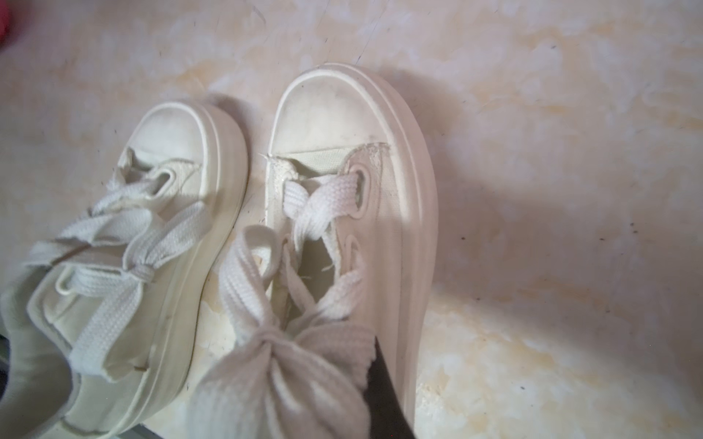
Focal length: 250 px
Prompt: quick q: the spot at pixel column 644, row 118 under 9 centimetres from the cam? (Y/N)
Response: N

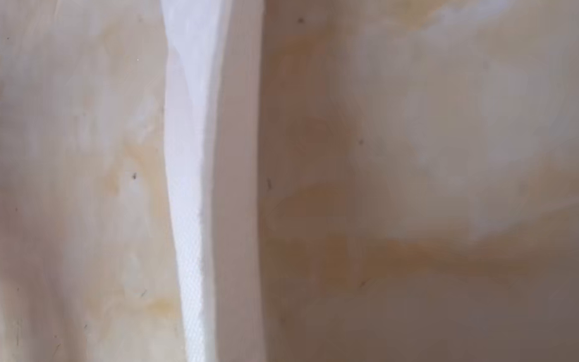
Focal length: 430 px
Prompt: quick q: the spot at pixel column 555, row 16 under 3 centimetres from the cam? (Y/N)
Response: N

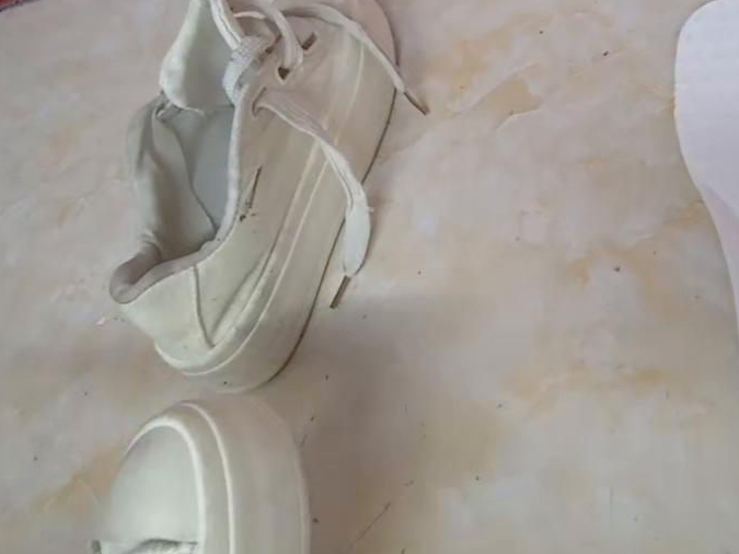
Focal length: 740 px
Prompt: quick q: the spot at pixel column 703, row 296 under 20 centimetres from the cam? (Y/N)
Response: N

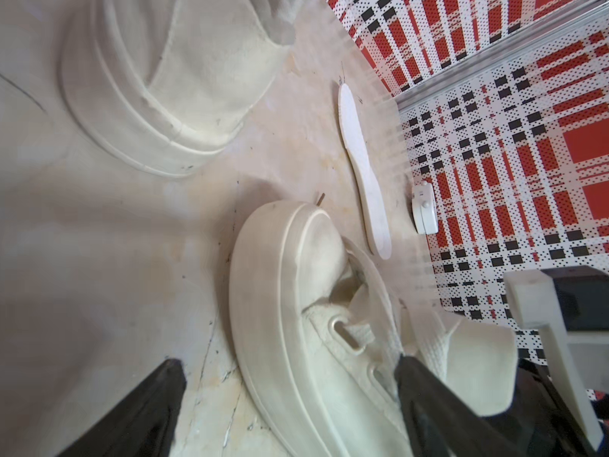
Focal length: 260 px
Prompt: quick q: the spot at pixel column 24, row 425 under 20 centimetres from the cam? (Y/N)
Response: Y

